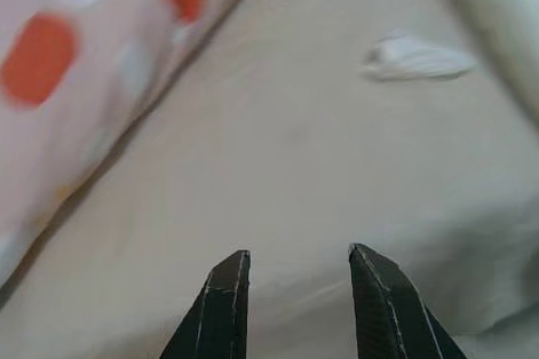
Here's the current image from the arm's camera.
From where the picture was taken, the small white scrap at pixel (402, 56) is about 0.435m away.
